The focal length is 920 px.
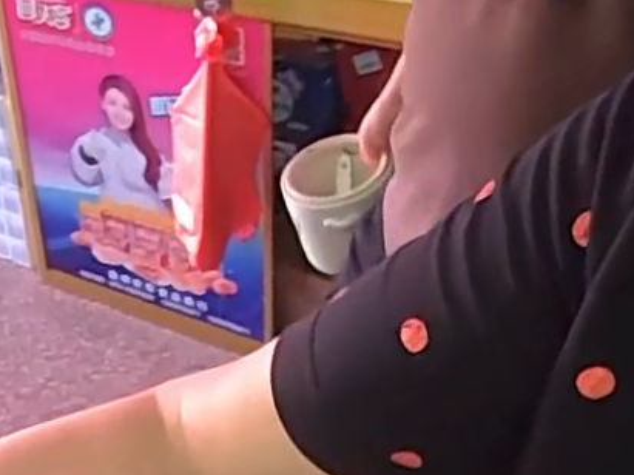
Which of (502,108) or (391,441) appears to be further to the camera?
(502,108)

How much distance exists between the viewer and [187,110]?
5.124 feet

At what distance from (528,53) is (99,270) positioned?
1560 millimetres

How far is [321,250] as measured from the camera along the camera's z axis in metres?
1.02

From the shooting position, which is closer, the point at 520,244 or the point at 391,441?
the point at 520,244

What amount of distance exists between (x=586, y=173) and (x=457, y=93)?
1.010 feet

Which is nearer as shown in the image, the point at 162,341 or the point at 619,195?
the point at 619,195

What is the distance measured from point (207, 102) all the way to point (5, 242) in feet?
2.78

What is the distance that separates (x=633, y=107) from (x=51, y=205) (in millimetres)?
1775

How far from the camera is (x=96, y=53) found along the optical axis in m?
1.66

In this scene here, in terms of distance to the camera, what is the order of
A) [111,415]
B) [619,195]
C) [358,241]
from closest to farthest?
[619,195]
[111,415]
[358,241]

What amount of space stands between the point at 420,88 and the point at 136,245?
52.05 inches

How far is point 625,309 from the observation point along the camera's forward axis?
0.25 meters

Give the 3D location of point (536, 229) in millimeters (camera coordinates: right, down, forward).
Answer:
(61, -2, 268)

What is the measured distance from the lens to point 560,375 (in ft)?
0.85

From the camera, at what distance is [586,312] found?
0.827ft

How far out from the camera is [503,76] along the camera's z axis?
20.70 inches

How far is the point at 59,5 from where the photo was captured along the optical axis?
164.1cm

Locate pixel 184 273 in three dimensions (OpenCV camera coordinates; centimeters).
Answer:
(-26.7, 7.3, 182.7)

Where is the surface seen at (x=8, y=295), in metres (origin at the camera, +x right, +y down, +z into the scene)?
(-0.692, 0.129, 1.993)

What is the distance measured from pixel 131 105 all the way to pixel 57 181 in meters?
0.26

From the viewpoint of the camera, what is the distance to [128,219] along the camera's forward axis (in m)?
1.82

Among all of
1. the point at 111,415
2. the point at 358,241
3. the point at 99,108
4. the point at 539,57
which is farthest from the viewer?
the point at 99,108
